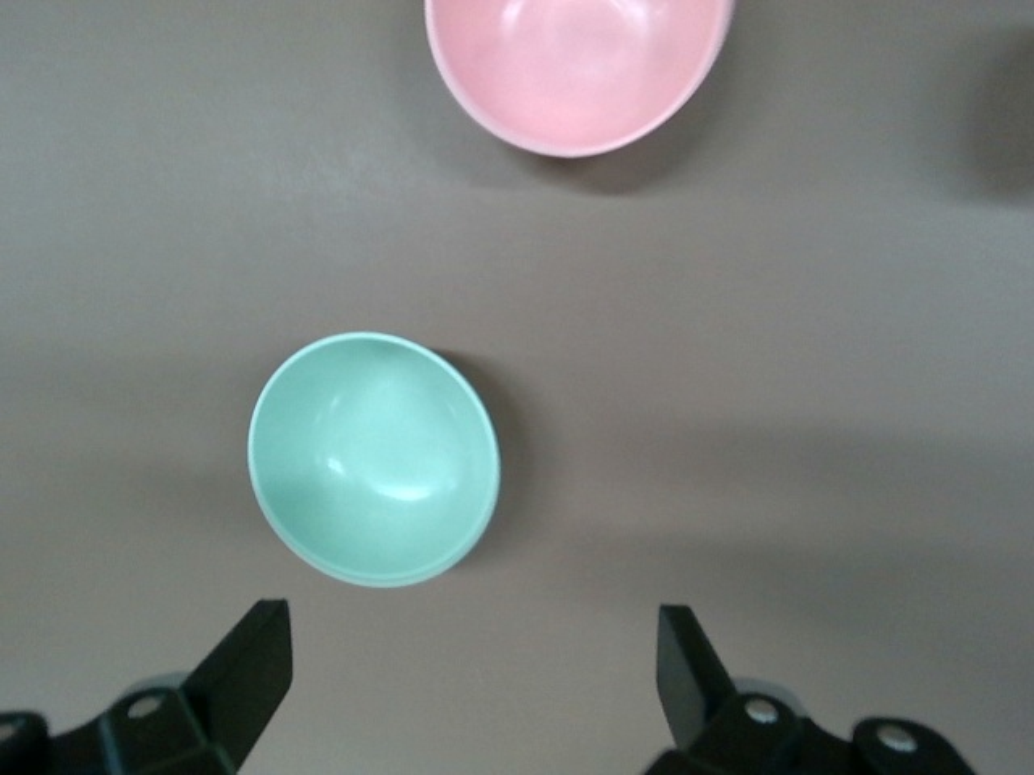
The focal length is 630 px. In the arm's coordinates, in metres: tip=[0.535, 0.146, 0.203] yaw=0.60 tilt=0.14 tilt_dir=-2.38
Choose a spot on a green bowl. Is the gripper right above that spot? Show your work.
Green bowl: pixel (374, 459)
Spot straight below the gripper: (547, 443)
Gap right in the picture ~ -0.103 m
Gap up in the picture ~ -0.009 m
Picture right, in the arm's axes = (cos(yaw), sin(yaw)) = (cos(0.60), sin(0.60)) = (0.825, 0.565)
Picture up, in the arm's axes = (-sin(yaw), cos(yaw)) = (-0.565, 0.825)
Move = gap right * picture right + gap up * picture up = -0.103 * (0.825, 0.565) + (-0.009) * (-0.565, 0.825) = (-0.080, -0.066) m
Goal = tip + move = (0.535, 0.146) + (-0.080, -0.066) = (0.455, 0.080) m
Distance to move = sqrt((-0.080)**2 + (-0.066)**2) = 0.104 m
Lined up (within 0.02 m)? 0.104 >= 0.02, so no
